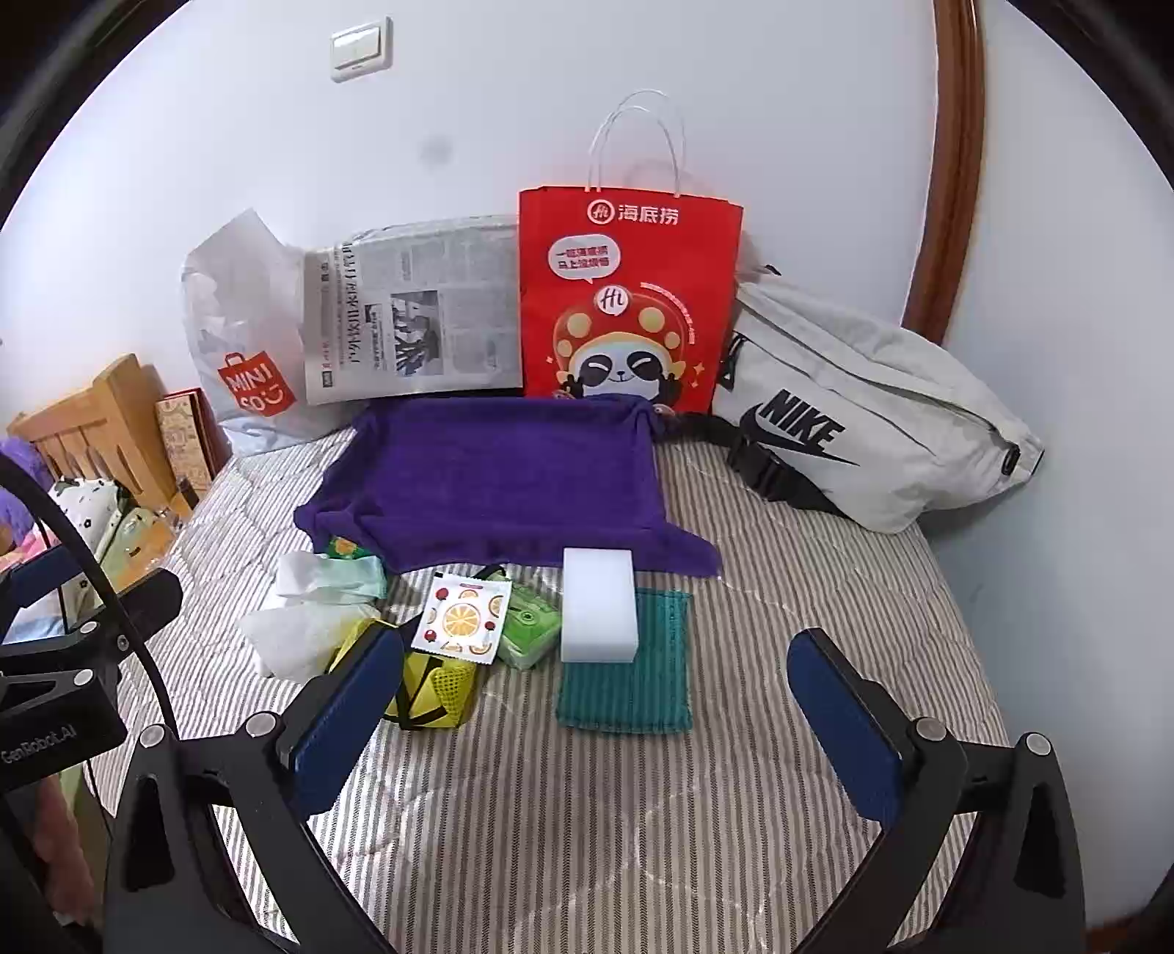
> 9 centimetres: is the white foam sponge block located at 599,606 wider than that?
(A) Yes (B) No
(B)
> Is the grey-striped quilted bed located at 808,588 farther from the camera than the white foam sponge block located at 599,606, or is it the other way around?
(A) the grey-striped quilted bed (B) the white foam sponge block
(A)
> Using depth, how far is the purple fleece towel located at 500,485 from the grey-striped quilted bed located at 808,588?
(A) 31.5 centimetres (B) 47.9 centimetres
(A)
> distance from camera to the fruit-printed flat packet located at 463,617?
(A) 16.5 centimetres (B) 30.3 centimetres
(B)
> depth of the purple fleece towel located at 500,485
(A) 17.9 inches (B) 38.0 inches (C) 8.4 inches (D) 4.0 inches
(A)
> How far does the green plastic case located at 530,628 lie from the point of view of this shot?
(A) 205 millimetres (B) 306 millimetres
(B)
